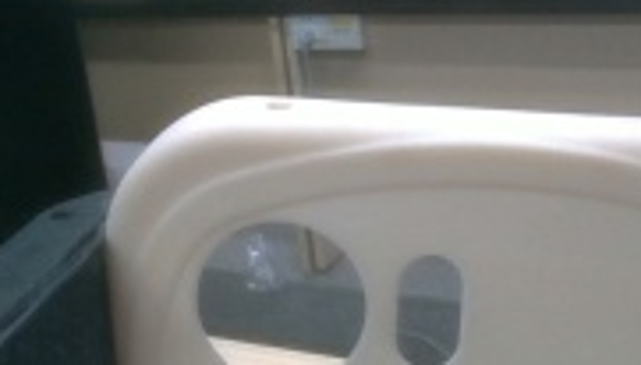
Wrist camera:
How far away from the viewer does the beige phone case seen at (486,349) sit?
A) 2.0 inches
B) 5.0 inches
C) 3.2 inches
C) 3.2 inches
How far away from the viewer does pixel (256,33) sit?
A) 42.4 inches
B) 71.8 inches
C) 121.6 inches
B) 71.8 inches
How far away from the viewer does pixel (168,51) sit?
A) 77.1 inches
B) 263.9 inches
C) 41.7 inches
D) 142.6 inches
A) 77.1 inches
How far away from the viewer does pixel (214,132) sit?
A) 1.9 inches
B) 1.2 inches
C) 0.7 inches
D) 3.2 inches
D) 3.2 inches
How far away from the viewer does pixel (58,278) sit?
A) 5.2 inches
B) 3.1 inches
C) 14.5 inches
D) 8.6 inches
B) 3.1 inches
